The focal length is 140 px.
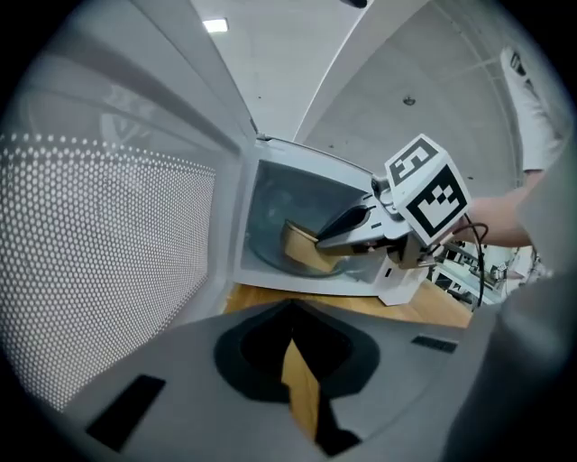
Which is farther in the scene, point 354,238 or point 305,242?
point 305,242

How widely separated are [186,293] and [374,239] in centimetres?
18.9

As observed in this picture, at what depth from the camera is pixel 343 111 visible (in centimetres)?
259.0

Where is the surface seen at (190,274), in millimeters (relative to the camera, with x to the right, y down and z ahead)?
(-83, 37, 99)

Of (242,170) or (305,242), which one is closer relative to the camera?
(242,170)

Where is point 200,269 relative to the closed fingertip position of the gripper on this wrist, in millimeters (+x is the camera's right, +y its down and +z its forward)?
(-91, -17, 5)

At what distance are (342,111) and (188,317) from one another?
4222 mm

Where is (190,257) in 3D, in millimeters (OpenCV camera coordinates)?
(-80, 21, 97)

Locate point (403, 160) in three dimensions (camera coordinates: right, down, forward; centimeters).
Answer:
(11.8, -7.3, 10.5)

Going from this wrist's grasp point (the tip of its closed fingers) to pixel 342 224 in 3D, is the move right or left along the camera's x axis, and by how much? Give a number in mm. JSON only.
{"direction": "right", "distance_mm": 70}

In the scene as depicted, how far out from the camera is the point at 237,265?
0.204 m

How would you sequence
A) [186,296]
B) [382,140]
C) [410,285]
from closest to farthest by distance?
[186,296]
[410,285]
[382,140]

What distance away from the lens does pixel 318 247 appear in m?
0.193

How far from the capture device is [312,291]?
240 mm

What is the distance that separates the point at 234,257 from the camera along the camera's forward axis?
0.633 feet

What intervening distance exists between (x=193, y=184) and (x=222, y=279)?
0.124 m

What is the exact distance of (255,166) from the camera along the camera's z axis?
16.9 cm

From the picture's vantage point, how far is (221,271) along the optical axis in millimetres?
156

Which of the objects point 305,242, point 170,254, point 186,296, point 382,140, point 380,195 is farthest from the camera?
point 382,140

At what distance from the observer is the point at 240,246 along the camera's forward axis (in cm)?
19.4

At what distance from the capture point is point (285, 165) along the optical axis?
176 millimetres

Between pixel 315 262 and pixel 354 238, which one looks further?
pixel 315 262

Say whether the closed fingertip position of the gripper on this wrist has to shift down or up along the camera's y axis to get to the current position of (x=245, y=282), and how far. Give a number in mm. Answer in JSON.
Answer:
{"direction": "down", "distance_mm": 33}

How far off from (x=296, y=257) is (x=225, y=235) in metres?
0.114

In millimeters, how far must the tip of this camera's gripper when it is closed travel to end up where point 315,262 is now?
106

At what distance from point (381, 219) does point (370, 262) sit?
0.550 feet

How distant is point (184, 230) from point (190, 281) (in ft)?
0.156
